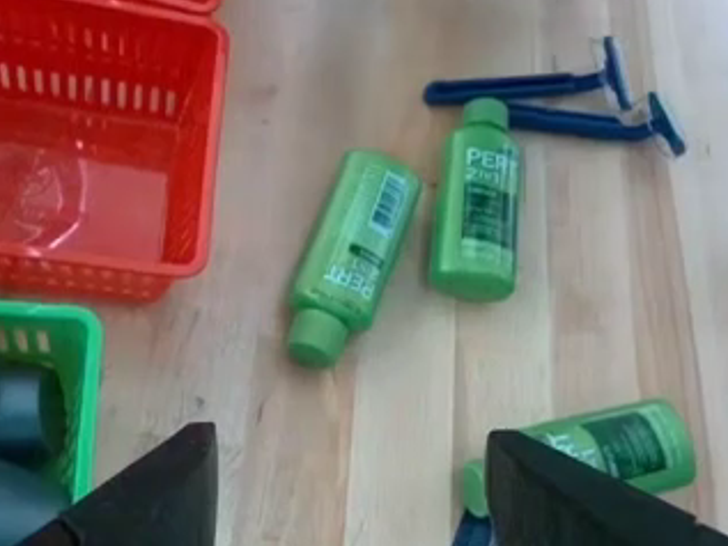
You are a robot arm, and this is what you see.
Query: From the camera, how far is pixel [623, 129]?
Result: 408 millimeters
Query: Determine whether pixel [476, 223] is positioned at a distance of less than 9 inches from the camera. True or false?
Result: false
